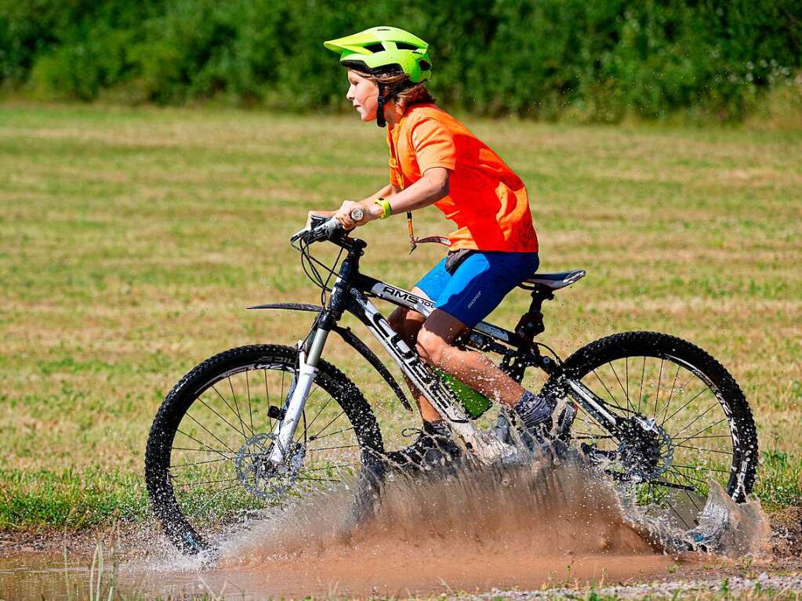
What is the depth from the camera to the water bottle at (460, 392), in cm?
1114.8
